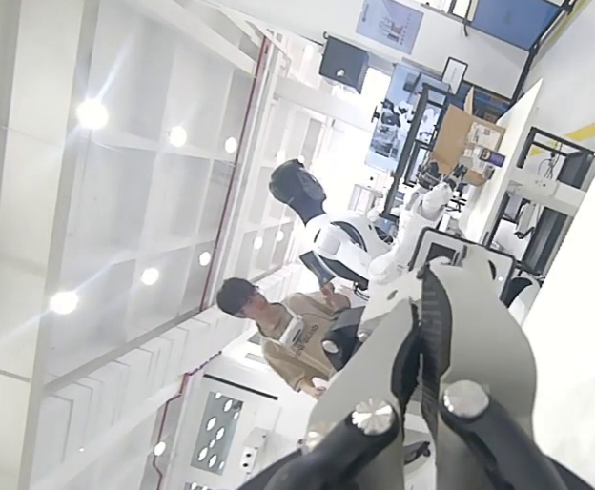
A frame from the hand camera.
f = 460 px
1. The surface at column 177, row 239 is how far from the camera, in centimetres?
550.3cm
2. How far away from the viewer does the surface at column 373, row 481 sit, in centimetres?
7.5cm
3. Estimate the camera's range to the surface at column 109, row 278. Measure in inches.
187.4in
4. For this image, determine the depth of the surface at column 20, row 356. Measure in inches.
149.1in
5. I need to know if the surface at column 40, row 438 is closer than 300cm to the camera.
No
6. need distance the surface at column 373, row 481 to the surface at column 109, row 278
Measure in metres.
4.983m
